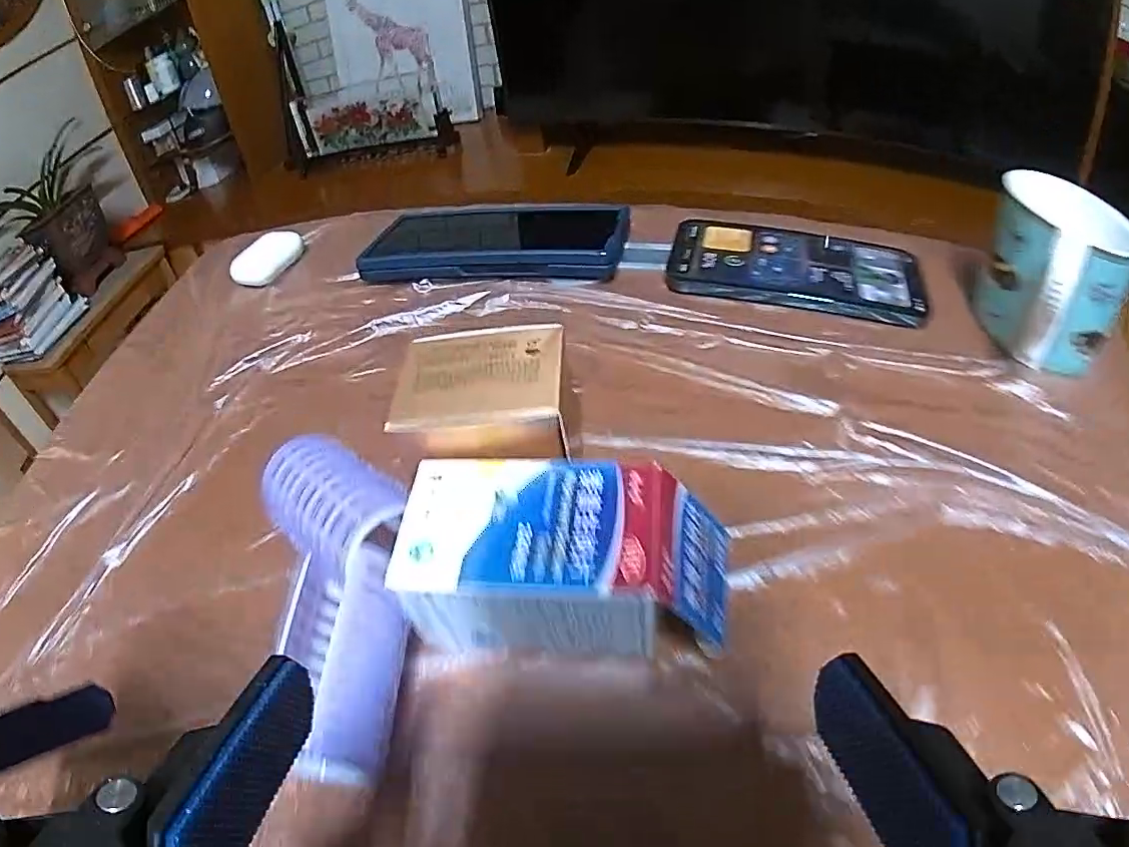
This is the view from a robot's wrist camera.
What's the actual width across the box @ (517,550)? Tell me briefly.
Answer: 5.8 centimetres or so.
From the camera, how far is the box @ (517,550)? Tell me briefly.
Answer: It's about 17.1 centimetres away.
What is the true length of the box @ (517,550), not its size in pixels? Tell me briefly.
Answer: Around 10.5 centimetres long.
